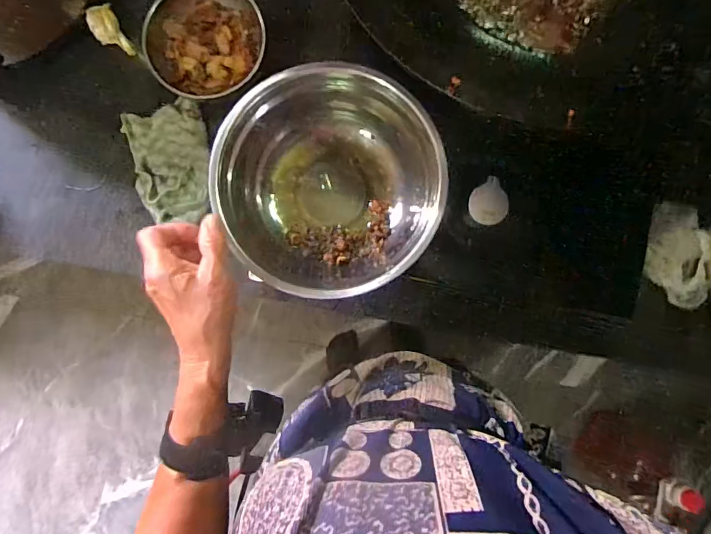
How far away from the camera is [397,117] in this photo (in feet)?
1.419

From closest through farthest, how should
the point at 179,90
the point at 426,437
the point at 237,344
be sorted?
1. the point at 426,437
2. the point at 179,90
3. the point at 237,344

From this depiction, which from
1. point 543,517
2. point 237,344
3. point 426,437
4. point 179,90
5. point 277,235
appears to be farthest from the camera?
point 237,344

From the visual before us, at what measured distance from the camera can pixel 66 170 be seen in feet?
1.862

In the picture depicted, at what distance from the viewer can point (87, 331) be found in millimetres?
1398

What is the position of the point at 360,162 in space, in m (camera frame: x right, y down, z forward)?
(0.005, -0.105, 0.458)

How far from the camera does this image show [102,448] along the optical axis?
141.6cm

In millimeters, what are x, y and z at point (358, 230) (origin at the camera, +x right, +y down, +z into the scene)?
(3, -36, 451)

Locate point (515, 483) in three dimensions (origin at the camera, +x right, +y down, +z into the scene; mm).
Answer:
(99, 133, 281)

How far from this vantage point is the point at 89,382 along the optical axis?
1409mm

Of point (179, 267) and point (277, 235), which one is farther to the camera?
point (277, 235)

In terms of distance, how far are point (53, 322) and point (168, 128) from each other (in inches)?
45.58

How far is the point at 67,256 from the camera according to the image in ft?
1.918

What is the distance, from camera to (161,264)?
1.151 feet

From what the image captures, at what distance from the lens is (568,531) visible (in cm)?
24.4

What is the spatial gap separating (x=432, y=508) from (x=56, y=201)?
565mm

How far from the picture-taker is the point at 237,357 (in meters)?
1.341

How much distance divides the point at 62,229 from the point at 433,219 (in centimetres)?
47.4

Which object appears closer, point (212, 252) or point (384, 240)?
point (212, 252)

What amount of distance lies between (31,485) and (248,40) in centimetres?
154.7

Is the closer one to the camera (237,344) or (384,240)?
(384,240)

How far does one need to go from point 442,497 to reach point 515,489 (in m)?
0.046

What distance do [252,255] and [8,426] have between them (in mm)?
1470
